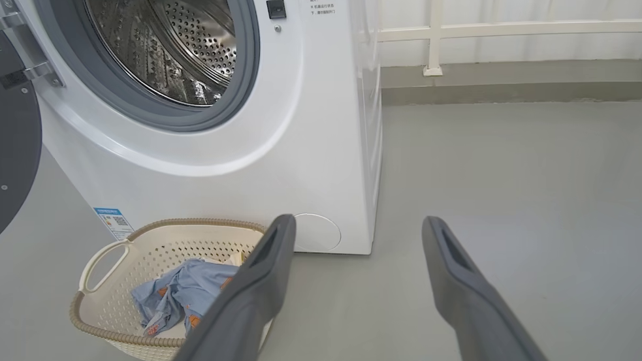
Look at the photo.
Operator: For the log: distance between point (102, 112) and point (244, 158) (centimetres)?
Robot: 24.3
Operator: How far from point (450, 17) is point (395, 117) (centimetres)?
Robot: 42.3
Operator: Along the viewing direction, how far away is point (450, 17) (centimetres)?
Robot: 110.6
Operator: Estimate depth: point (212, 269). Measure in centimetres.
Robot: 52.0
Operator: What is the distance between the camera and point (354, 359) (centimetres)?
Robot: 48.0
Operator: What's the camera's distance to point (395, 117) (centimetres)?
Robot: 109.8
